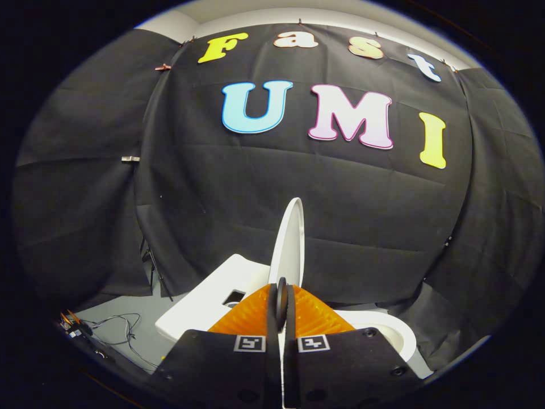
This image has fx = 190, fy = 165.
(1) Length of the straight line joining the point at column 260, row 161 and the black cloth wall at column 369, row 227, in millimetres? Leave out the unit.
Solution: 529
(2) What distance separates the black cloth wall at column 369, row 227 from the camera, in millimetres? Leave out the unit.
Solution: 664
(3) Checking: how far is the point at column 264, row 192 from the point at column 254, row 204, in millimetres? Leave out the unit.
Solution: 69
